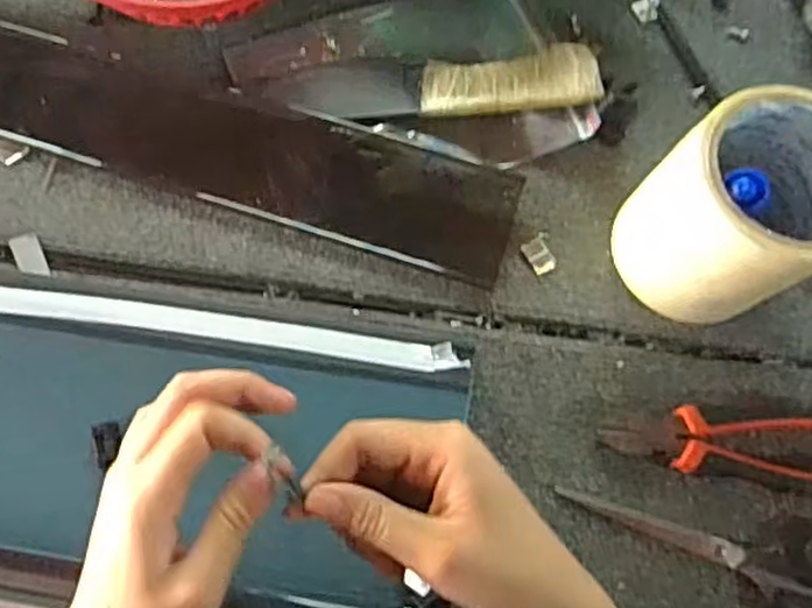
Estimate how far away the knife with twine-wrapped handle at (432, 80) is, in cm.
50.3
